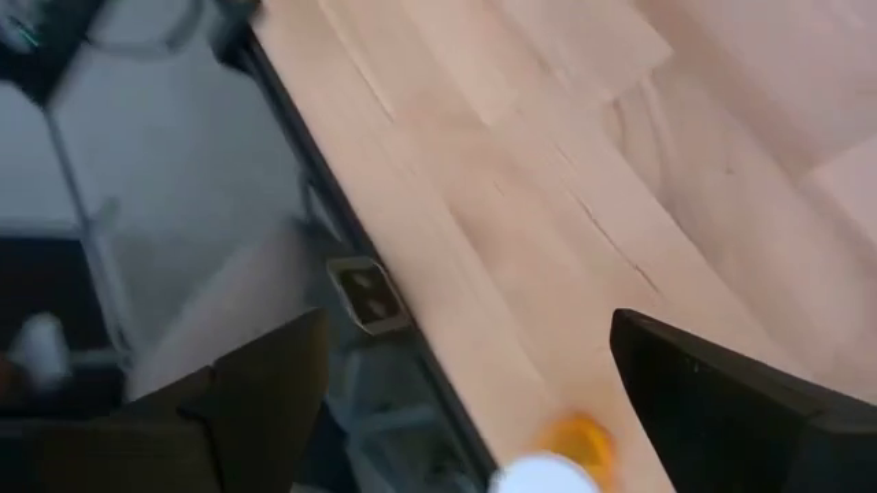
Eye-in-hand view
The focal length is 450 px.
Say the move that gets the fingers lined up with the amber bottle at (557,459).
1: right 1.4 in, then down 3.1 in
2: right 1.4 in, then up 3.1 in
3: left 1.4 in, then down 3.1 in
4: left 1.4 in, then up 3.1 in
1
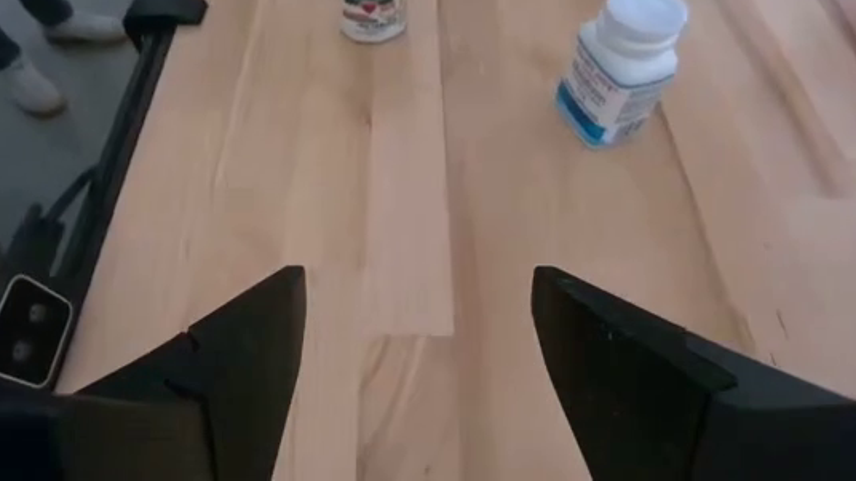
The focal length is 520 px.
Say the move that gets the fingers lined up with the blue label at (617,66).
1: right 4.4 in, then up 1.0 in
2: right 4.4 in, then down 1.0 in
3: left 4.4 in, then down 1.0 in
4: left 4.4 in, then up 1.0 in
1
